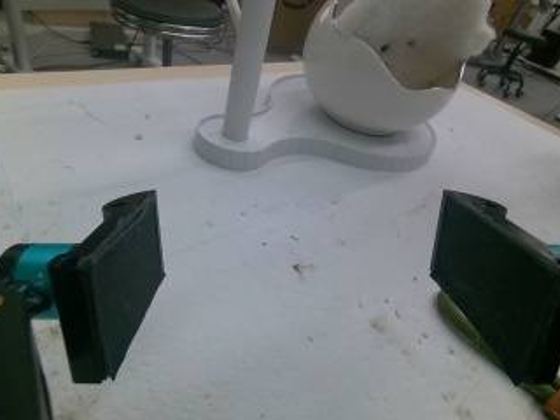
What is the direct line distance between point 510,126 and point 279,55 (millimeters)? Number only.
2252
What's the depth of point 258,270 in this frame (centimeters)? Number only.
20.5
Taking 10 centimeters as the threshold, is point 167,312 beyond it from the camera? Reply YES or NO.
YES
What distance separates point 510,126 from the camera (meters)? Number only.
0.507
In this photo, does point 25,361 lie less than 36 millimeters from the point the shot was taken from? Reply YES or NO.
NO
